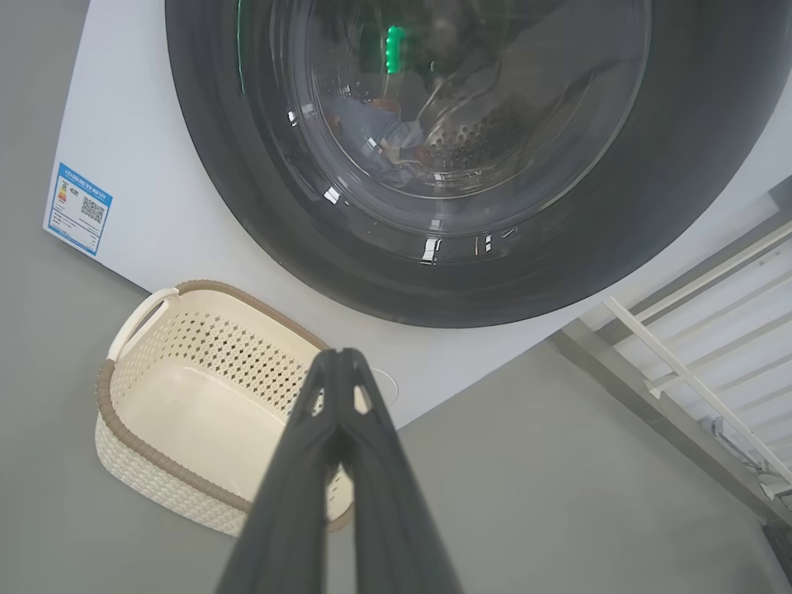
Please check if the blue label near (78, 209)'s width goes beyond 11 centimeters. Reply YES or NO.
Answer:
NO
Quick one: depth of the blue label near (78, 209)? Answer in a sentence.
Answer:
Relative to the camera, the blue label near (78, 209) sits at a depth of 19.6 inches.
